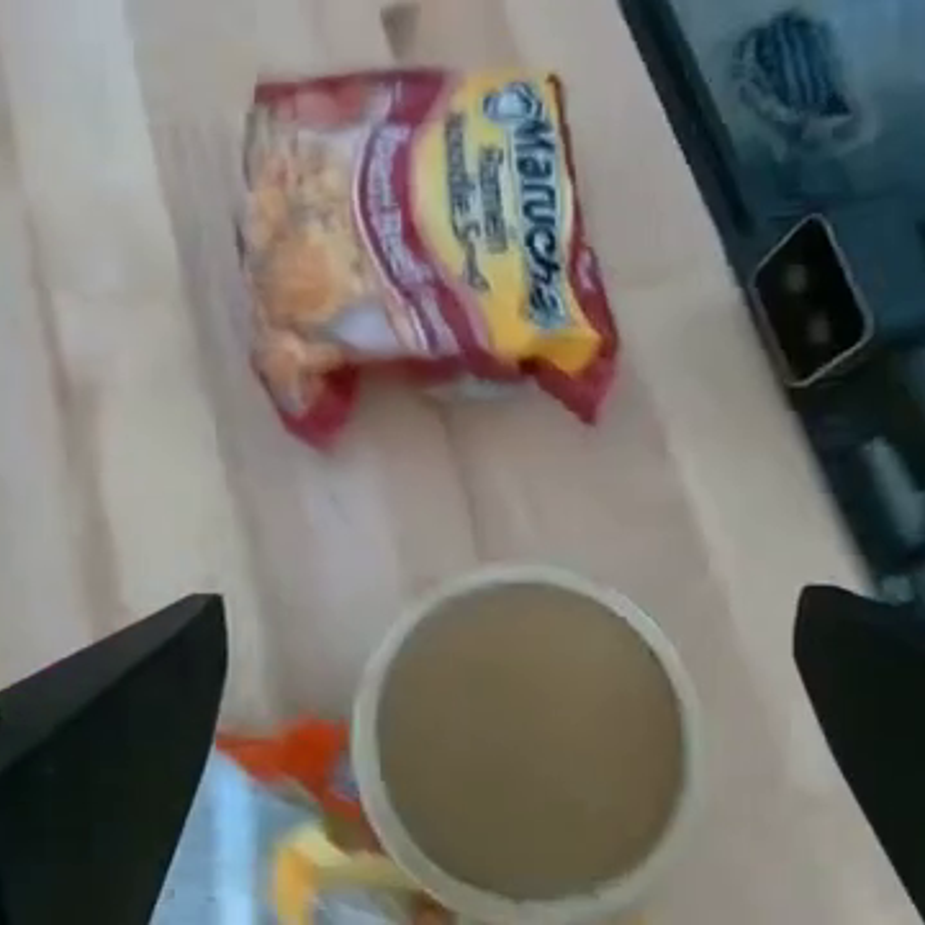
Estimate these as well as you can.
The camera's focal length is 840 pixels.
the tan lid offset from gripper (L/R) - Right by 0.5 centimeters
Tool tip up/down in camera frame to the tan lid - Down
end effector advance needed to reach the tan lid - 1.1 centimeters
